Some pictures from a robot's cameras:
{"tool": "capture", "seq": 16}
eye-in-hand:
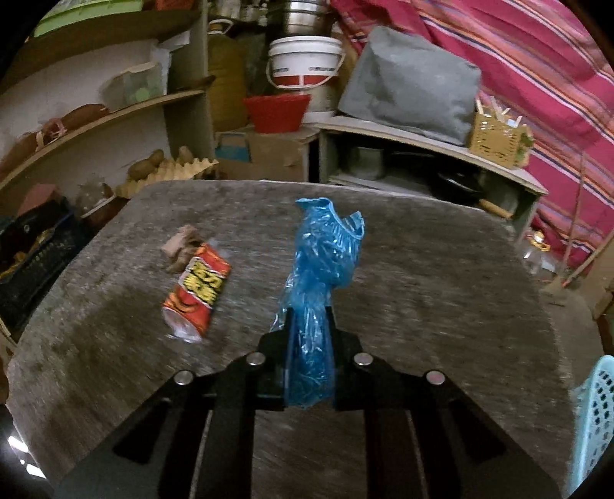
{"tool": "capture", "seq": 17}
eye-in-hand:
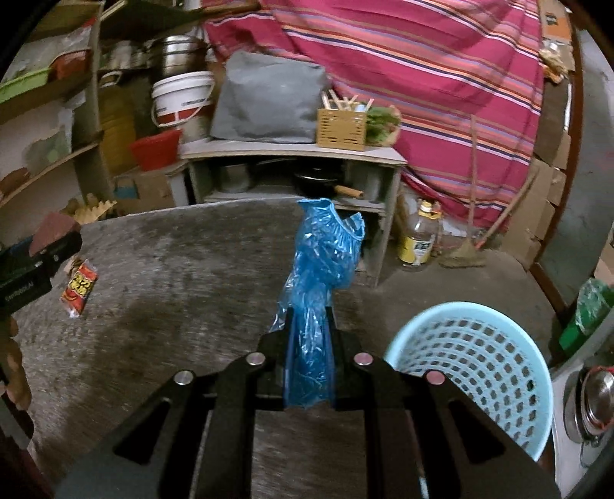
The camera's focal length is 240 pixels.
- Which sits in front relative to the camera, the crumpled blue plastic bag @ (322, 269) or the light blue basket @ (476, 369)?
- The crumpled blue plastic bag is nearer the lens.
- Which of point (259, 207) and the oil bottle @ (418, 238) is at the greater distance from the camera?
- Farther: the oil bottle @ (418, 238)
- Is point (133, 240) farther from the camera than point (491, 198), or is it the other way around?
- That would be point (491, 198).
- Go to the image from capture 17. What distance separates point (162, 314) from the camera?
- 244 millimeters or so.
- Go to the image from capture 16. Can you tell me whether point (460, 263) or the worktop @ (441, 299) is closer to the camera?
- The worktop @ (441, 299) is closer.
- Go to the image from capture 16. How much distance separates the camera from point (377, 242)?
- Roughly 279 millimeters.
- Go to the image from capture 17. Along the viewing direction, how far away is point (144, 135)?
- That's 821 millimeters.
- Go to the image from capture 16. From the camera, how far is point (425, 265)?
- Roughly 247 millimeters.
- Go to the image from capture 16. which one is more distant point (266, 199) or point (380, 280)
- Probably point (266, 199).
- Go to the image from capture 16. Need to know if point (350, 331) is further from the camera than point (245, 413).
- Yes
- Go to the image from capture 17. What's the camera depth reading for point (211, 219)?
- The camera is 421 millimeters from point (211, 219).
